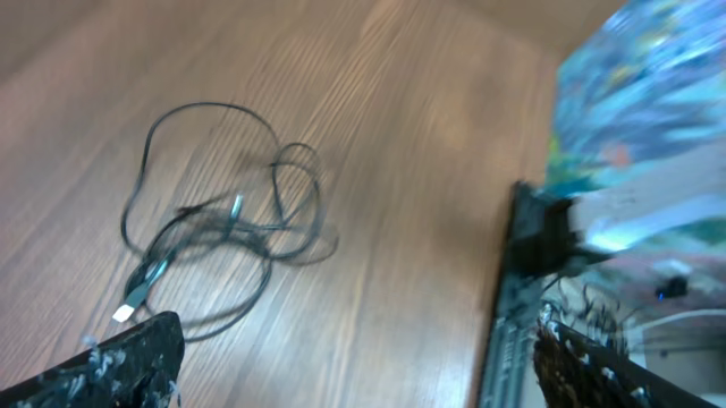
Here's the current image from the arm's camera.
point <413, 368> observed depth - 486 millimeters
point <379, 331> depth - 493 millimeters
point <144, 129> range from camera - 513 millimeters
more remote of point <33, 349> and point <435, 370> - point <435, 370>
